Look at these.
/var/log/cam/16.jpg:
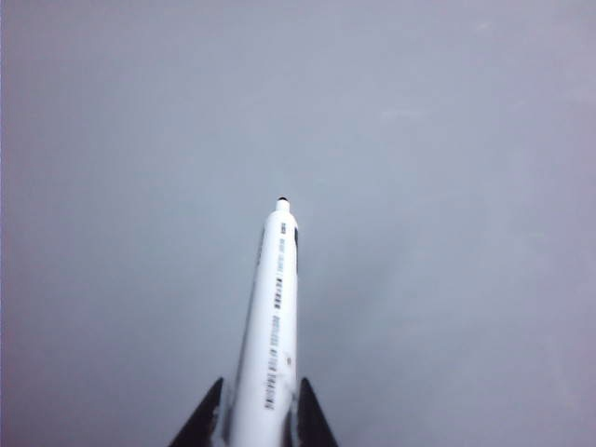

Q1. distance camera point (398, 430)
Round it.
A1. ~38 cm

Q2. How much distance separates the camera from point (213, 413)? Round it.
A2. ~8 cm

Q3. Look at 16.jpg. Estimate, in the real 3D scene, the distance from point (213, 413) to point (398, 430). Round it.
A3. ~35 cm

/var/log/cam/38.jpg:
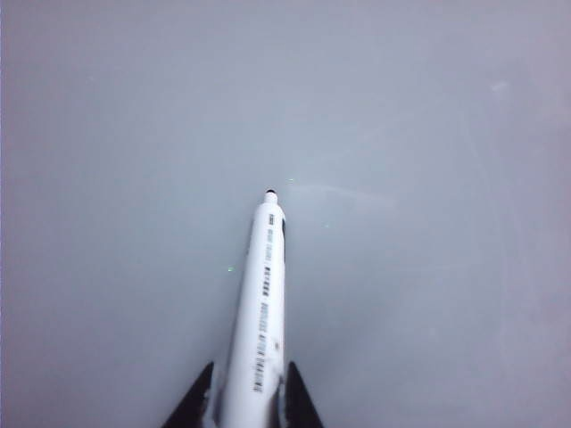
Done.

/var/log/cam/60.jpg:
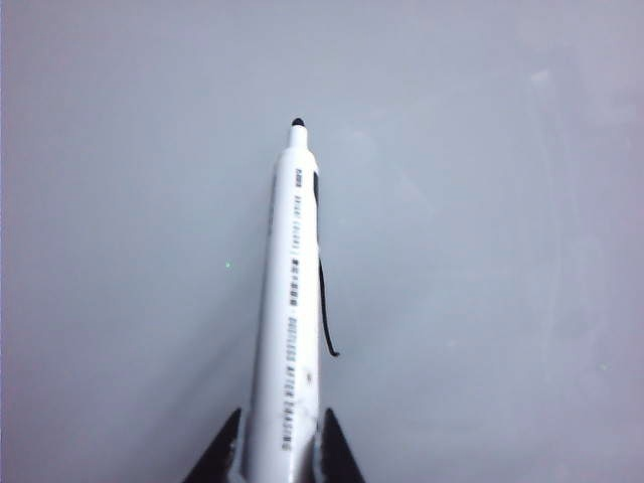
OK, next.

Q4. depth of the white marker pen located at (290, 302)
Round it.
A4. ~10 cm

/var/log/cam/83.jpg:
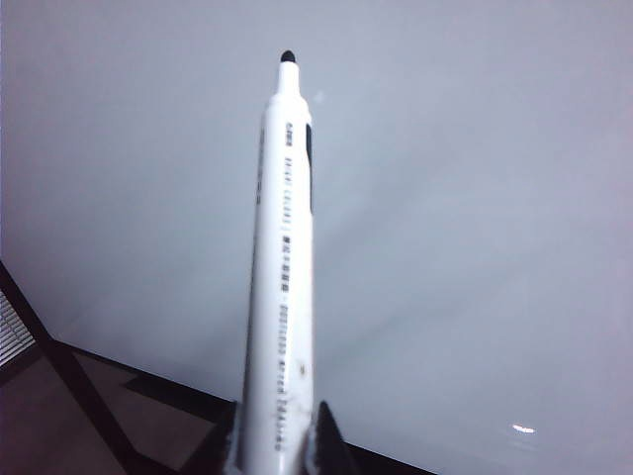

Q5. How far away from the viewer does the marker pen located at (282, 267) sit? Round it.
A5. ~10 cm

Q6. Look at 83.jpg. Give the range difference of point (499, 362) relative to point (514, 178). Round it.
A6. ~9 cm

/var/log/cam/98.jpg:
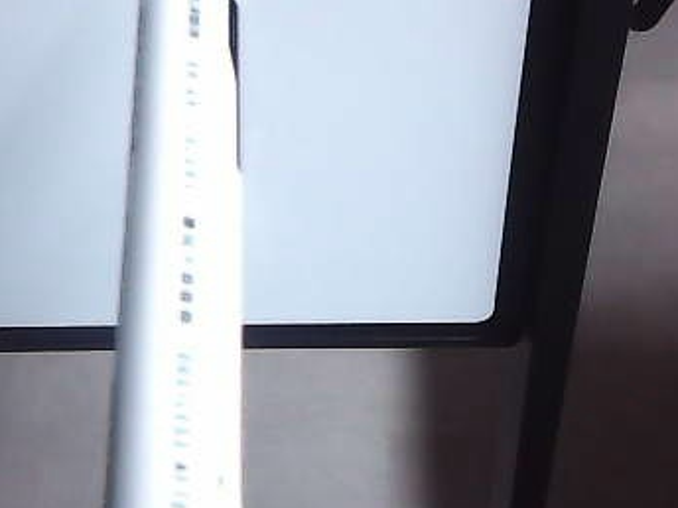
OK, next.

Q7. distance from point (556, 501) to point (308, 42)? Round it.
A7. ~108 cm

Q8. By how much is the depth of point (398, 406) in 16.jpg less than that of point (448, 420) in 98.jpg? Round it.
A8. 108 cm

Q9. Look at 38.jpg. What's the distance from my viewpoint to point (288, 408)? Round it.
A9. ~8 cm

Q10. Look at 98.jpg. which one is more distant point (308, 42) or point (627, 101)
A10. point (627, 101)

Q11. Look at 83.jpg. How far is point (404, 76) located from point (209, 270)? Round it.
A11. ~34 cm

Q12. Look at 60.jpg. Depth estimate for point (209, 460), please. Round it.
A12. ~8 cm

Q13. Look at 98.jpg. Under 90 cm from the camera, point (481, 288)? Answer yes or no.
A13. yes

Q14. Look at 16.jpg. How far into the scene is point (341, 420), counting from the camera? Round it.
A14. ~39 cm

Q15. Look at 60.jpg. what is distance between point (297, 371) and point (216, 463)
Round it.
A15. ~2 cm

